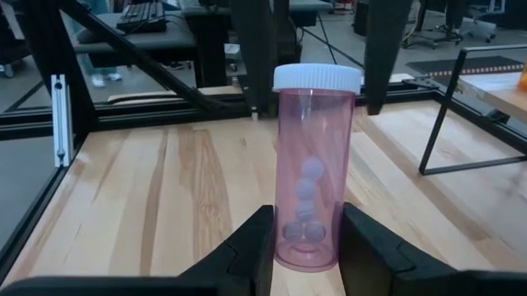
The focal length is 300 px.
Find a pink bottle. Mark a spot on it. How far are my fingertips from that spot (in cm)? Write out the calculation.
Where the fingertips would meet: at (302, 217), depth ~ 10.9 cm
Pink bottle: at (317, 87), depth ~ 8.4 cm
Forward = object depth - fingertip depth = 8.4 - 10.9 = -2.5 cm
Right of the fingertips ~ 0.2 cm
Down from the fingertips ~ -4.1 cm
Straight-line distance = sqrt(forward**2 + right**2 + down**2) = sqrt((-2.5)**2 + 0.2**2 + (-4.1)**2) = 4.8 cm
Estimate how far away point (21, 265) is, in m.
0.312
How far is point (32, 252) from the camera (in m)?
0.325
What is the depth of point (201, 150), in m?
0.497
